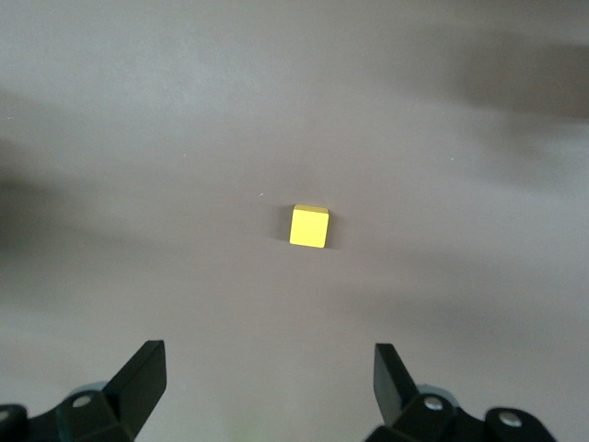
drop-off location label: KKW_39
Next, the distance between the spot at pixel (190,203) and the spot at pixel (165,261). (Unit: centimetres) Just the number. 10.7
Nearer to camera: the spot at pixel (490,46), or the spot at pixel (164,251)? spot at pixel (490,46)
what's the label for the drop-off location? the drop-off location label is KKW_39.
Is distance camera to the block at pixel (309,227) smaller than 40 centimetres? No
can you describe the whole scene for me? the view looks over a smooth, mostly bare grey surface with a single yellow block near the middle. two black gripper fingers with visible screws come in from the bottom left and bottom right. soft shadows fall on the surface, including on either side of the block.
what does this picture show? a small yellow block sits on a plain grey surface, with two black gripper fingers reaching in from the bottom corners.
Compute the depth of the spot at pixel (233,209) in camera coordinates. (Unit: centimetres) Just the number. 55.1
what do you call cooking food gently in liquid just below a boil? simmering
